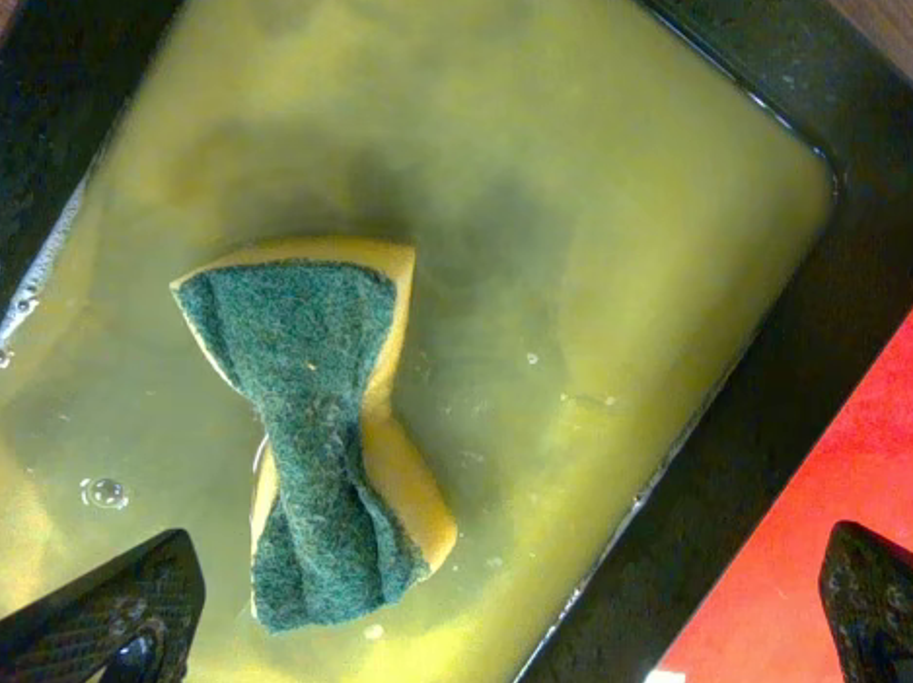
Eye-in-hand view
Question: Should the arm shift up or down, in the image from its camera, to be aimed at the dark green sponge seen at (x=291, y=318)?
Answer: up

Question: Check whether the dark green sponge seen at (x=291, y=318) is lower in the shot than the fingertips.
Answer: no

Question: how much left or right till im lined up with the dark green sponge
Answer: left: 4.9 cm

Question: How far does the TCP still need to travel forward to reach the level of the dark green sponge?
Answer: 5.6 cm

